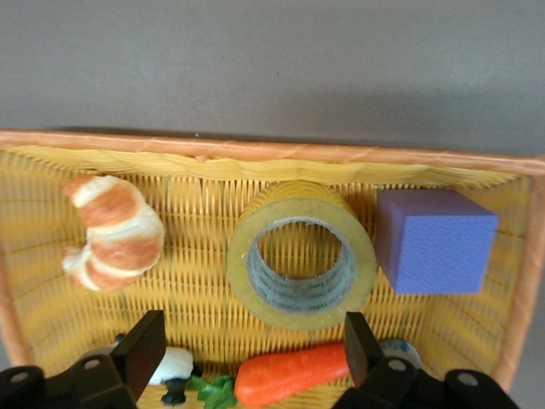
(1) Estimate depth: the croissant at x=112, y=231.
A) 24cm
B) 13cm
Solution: A
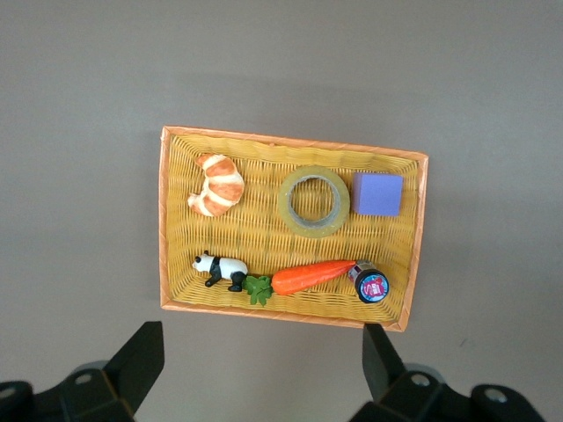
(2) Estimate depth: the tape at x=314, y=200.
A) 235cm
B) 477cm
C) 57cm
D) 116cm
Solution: C
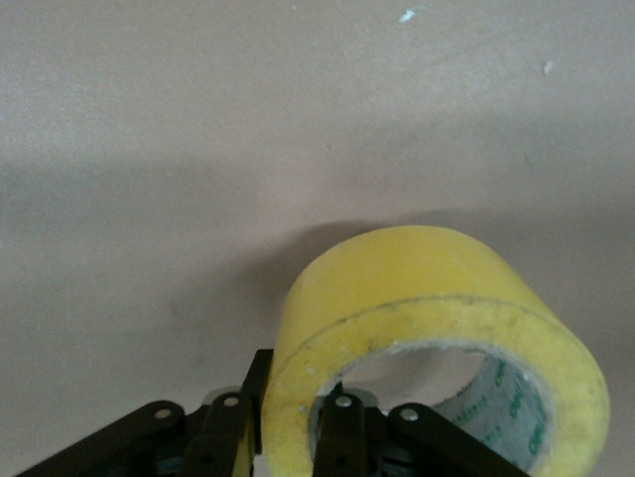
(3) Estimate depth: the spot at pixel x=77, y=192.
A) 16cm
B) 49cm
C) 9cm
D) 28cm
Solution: A
